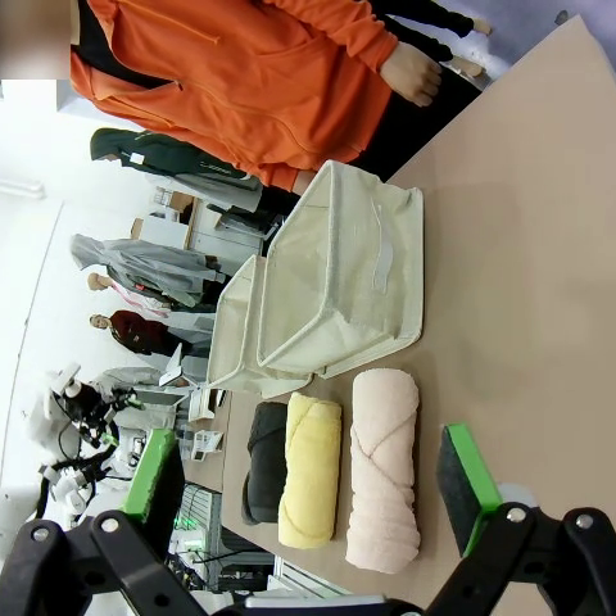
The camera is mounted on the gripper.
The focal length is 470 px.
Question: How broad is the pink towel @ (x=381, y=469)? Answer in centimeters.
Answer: 6.8 centimeters.

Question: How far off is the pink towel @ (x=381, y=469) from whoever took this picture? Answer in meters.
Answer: 0.459 meters.

